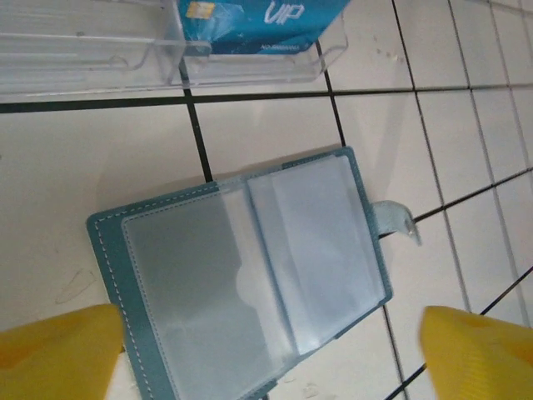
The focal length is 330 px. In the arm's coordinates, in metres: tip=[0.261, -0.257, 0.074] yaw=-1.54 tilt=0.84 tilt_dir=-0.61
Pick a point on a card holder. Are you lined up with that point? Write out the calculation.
Card holder: at (249, 284)
Going straight down, the gripper lands at: (193, 301)
Gap right in the picture: about 0.027 m
Gap up in the picture: about 0.006 m
Picture right, in the arm's axes = (cos(yaw), sin(yaw)) = (cos(-1.54), sin(-1.54)) = (0.031, -1.000)
Picture up, in the arm's axes = (-sin(yaw), cos(yaw)) = (1.000, 0.031)
Move = gap right * picture right + gap up * picture up = 0.027 * (0.031, -1.000) + 0.006 * (1.000, 0.031) = (0.007, -0.027) m
New position = tip + move = (0.261, -0.257) + (0.007, -0.027) = (0.268, -0.284) m
Distance to move = sqrt(0.007^2 + (-0.027)^2) = 0.028 m
Lined up (within 0.02 m)? 0.028 >= 0.02, so no
